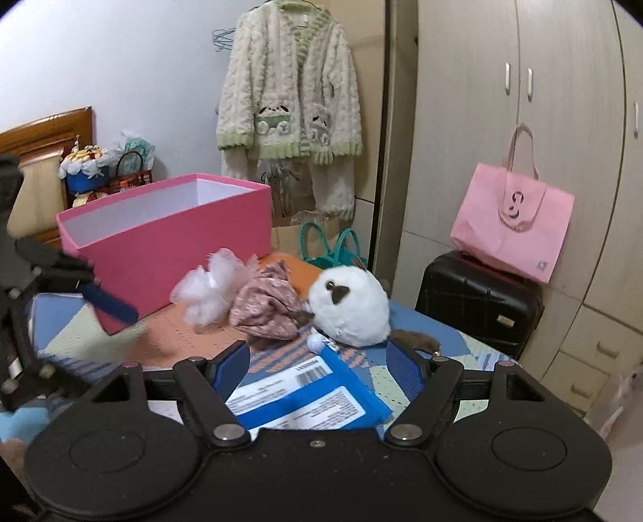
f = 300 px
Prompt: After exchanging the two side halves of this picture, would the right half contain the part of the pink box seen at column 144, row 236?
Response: yes

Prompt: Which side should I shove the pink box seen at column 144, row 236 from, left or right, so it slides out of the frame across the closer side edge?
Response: right

